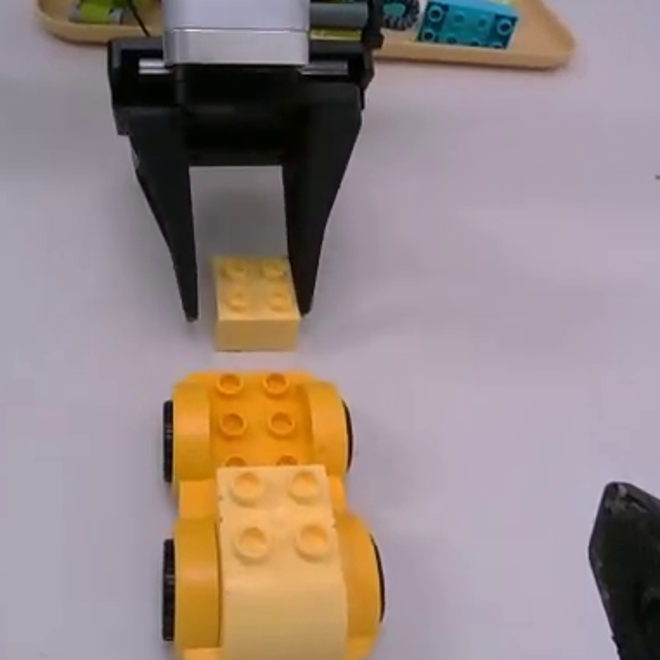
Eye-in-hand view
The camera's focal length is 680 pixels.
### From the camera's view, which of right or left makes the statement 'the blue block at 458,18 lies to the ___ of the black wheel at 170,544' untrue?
Left.

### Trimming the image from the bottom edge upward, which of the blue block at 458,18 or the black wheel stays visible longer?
The blue block.

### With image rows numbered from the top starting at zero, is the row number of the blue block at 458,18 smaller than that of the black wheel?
Yes.

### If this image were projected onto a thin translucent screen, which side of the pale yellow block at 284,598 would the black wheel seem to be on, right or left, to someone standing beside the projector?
Left.

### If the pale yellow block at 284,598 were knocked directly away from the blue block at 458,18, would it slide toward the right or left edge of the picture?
Left.

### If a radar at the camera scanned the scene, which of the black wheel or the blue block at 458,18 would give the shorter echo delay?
The black wheel.

